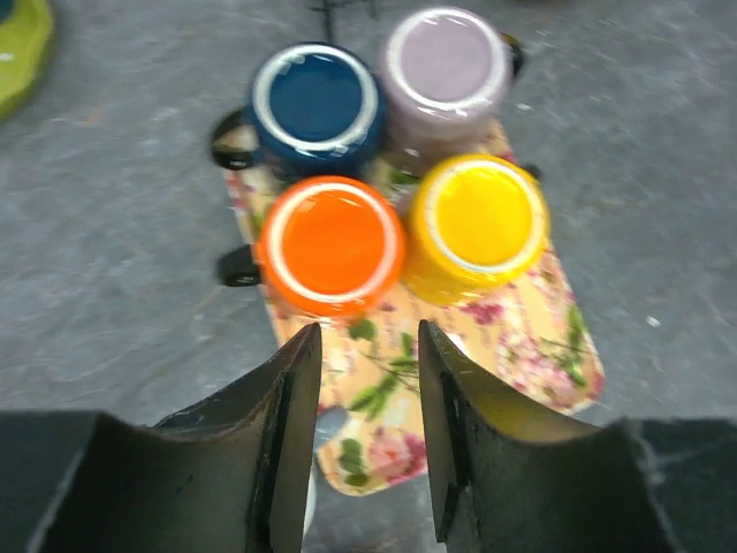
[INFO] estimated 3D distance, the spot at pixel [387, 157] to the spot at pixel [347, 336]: 0.140 meters
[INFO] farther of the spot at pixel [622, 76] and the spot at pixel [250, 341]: the spot at pixel [622, 76]
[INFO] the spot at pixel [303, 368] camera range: 0.107 meters
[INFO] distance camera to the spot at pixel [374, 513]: 0.314 meters
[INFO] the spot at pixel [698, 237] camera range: 0.368 meters
